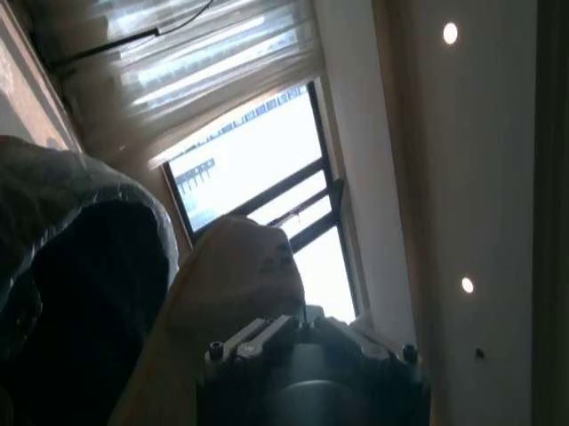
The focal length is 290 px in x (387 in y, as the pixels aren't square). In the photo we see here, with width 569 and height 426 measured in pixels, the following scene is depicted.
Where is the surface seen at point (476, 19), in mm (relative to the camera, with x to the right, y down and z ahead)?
(1159, -906, 1753)

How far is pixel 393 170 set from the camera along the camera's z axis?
8.369 feet

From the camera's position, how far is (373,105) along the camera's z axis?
254.4cm

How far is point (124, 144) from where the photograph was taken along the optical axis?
2399 mm

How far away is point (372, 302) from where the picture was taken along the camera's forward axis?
3803mm

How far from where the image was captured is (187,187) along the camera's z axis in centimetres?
296.8

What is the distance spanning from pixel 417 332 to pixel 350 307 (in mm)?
1307

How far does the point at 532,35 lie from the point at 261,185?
2.45 metres

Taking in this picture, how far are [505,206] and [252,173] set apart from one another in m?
2.31

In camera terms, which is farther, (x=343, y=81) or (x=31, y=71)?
(x=343, y=81)

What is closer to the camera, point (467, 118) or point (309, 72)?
point (467, 118)

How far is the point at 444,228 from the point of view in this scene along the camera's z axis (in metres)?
2.48

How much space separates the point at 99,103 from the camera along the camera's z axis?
91.21 inches

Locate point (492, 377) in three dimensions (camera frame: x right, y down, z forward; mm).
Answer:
(1810, 1073, 2520)

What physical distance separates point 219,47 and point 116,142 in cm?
111.2

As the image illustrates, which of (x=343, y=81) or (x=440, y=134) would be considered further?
(x=343, y=81)

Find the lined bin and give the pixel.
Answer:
[82, 257]

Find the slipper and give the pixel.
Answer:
[234,280]

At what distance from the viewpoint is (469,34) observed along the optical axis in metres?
1.82
